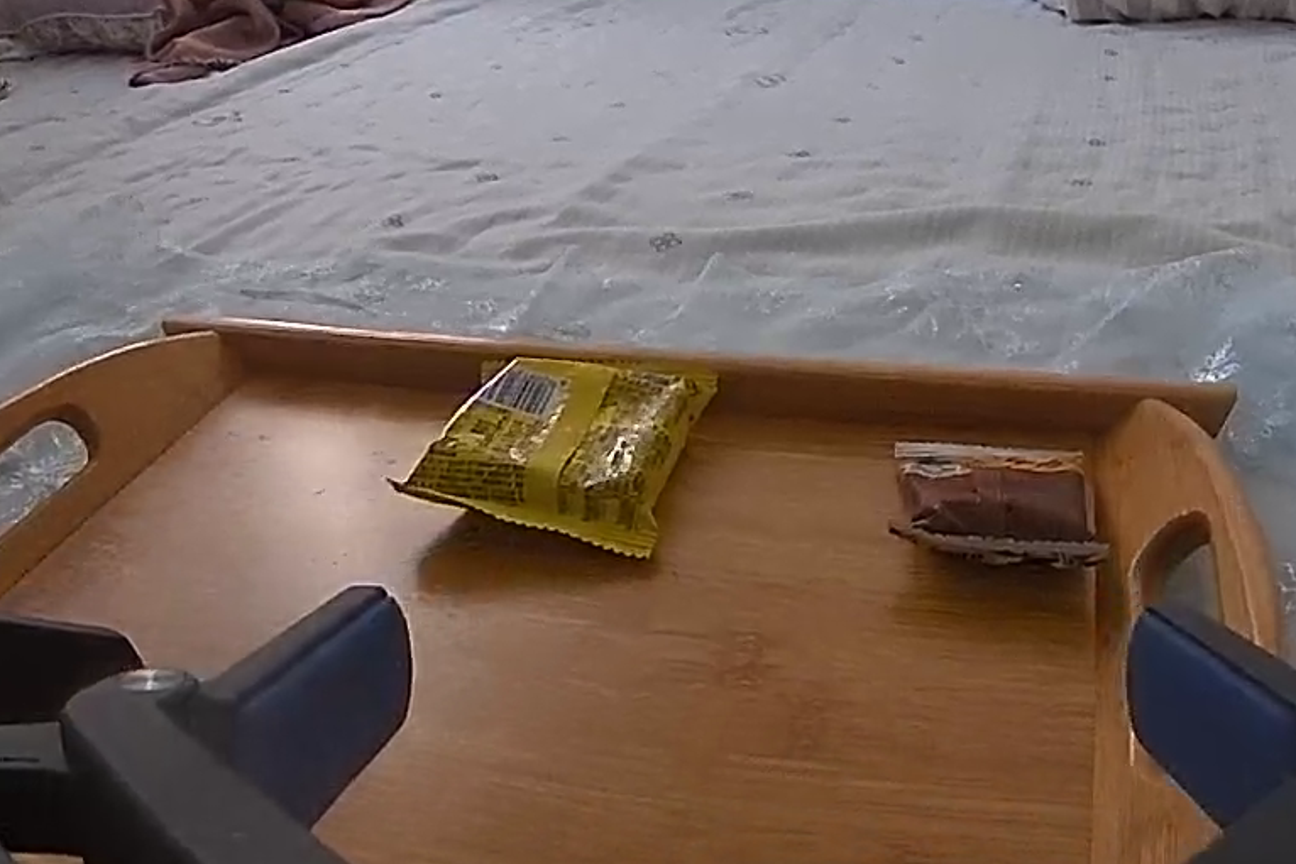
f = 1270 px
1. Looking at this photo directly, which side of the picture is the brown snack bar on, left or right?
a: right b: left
a
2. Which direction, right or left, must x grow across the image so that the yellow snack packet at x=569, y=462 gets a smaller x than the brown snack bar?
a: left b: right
b
